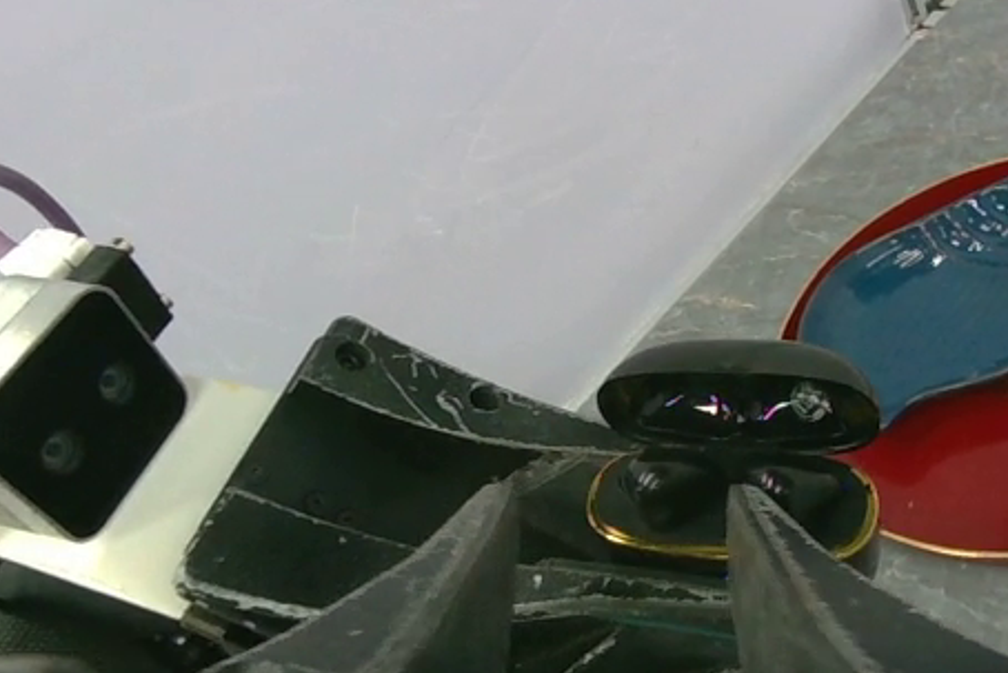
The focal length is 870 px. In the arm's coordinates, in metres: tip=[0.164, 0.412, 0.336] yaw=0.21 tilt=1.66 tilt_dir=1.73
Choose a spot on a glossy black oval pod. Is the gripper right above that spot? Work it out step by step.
Glossy black oval pod: pixel (724, 412)
Where the gripper would land: (665, 553)
Gap right in the picture ≈ 0.018 m
Gap up in the picture ≈ 0.020 m
Picture right, in the arm's axes = (cos(yaw), sin(yaw)) = (cos(0.21), sin(0.21)) = (0.978, 0.208)
Picture up, in the arm's axes = (-sin(yaw), cos(yaw)) = (-0.208, 0.978)
Move = gap right × picture right + gap up × picture up = 0.018 × (0.978, 0.208) + 0.020 × (-0.208, 0.978) = (0.013, 0.023) m
Target = tip + move = (0.164, 0.412) + (0.013, 0.023) = (0.177, 0.435) m
Distance to move = √(0.013² + 0.023²) = 0.026 m
Lined up (within 0.02 m)? 0.026 ≥ 0.02, so no
